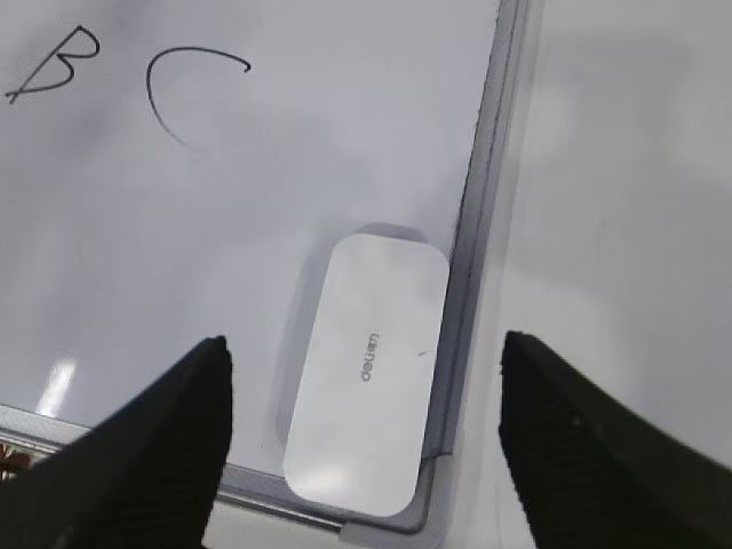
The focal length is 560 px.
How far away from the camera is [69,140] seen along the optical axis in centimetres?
35.9

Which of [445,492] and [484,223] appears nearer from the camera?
[445,492]

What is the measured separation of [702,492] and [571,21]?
14.52 inches

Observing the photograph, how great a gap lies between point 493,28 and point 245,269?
22.2cm

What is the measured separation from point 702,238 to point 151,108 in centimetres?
34.0

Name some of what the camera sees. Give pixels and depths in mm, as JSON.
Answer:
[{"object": "eraser", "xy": [366, 383], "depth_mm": 259}]

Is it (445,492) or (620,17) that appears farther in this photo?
(620,17)

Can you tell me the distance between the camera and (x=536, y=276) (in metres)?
0.314

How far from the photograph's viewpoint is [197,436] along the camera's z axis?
0.321 ft

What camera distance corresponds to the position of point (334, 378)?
0.261 m

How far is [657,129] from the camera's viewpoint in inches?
13.41

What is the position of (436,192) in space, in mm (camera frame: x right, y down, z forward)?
(40, -36, 328)

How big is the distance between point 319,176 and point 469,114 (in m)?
0.100

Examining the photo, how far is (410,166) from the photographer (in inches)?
13.22

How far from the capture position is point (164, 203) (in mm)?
338

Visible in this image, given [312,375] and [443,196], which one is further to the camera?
[443,196]

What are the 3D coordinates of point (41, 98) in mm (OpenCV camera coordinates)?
(-215, -102, 372)

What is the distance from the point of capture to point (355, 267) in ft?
0.934
